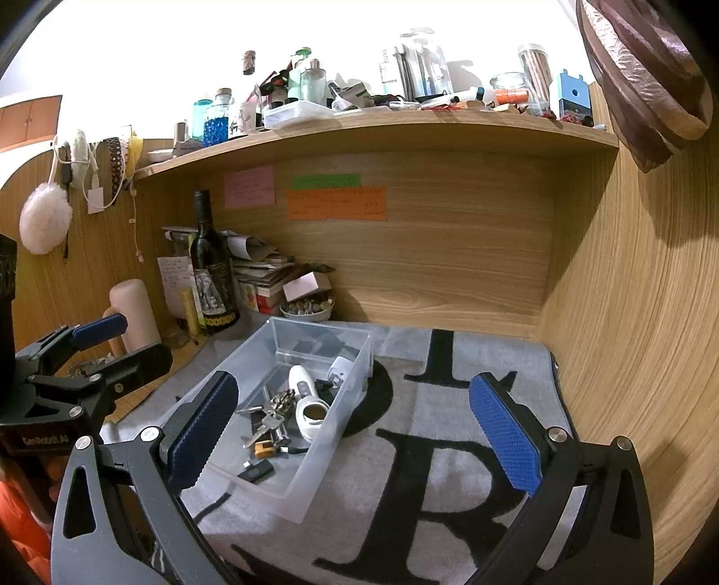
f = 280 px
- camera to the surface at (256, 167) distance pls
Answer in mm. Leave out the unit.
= 533
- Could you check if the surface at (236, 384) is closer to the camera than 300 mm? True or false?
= True
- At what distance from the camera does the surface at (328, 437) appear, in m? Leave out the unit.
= 0.240
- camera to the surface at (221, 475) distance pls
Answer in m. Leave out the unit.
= 0.176
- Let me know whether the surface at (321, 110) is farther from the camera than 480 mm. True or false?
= False
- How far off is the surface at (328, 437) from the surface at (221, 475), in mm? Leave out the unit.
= 108
